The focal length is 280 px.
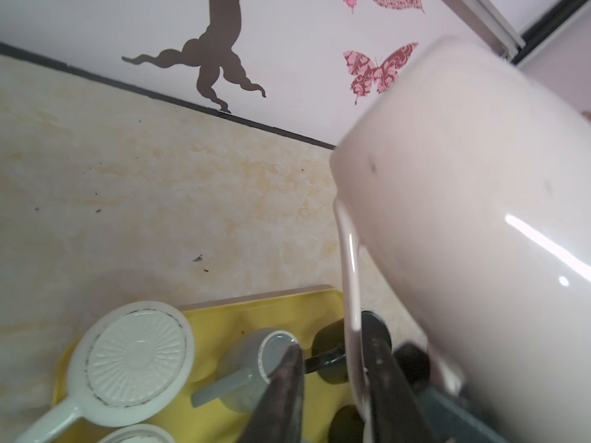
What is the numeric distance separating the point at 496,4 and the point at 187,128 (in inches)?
26.86

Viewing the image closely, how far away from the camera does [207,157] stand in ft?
1.707

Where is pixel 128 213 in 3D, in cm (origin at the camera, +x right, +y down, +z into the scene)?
(-22.3, -1.2, 41.4)

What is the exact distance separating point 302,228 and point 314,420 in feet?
0.947

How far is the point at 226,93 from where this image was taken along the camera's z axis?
1.941 feet

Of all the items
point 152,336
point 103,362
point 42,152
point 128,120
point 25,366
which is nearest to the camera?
point 103,362

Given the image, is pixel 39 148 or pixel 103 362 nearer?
pixel 103 362

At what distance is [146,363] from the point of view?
0.274 m

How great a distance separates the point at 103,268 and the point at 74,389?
153mm

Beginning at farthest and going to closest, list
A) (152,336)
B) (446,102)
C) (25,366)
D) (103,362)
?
(25,366), (152,336), (103,362), (446,102)

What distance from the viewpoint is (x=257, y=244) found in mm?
488

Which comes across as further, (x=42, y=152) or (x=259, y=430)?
(x=42, y=152)

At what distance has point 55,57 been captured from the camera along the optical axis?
482mm

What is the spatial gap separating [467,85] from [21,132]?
51.9cm

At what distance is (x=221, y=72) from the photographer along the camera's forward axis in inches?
21.86

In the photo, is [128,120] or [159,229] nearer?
[159,229]

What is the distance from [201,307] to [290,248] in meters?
0.177

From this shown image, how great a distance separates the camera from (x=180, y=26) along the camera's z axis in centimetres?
48.2

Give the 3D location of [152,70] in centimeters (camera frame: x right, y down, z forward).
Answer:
(-25.4, -25.7, 52.7)

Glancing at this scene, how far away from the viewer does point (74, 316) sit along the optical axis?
34.0cm

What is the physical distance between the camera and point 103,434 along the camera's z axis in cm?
30.8

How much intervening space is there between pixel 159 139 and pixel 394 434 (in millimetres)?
522

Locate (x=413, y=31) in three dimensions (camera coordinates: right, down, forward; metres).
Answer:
(0.261, -0.393, 0.560)
